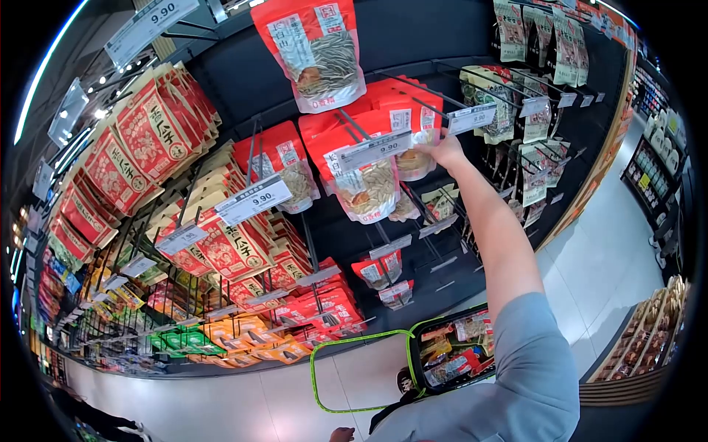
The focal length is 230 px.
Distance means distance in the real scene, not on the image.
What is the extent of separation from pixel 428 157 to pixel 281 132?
36.9 centimetres

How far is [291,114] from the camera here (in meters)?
0.579

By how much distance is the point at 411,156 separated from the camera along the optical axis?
51.2cm

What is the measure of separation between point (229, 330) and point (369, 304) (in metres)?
0.785

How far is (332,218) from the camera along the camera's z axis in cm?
107.6

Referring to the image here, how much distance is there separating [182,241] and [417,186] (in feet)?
2.935

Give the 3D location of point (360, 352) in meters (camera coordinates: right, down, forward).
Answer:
(0.062, 0.739, 1.167)

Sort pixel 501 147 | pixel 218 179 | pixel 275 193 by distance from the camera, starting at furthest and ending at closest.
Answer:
pixel 501 147, pixel 218 179, pixel 275 193

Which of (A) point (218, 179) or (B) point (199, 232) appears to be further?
(A) point (218, 179)

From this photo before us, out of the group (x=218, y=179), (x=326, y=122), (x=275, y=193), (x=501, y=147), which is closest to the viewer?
(x=275, y=193)

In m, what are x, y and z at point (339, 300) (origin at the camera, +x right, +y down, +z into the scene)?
(-0.041, 0.284, 0.826)

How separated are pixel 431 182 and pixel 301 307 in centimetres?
75.1

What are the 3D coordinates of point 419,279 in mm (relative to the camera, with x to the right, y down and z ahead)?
(429, 333, 1324)

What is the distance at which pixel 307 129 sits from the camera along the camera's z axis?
46.3 centimetres

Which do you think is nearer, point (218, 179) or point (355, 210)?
point (218, 179)

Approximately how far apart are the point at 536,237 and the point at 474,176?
38.13 inches

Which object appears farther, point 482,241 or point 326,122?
point 326,122

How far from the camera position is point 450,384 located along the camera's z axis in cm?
77.0

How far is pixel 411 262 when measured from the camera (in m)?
1.336

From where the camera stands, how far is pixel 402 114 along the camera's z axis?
448 mm

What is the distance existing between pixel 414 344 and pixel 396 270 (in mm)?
352

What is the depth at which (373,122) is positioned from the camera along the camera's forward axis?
0.401 meters

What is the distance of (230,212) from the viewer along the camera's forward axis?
269 millimetres
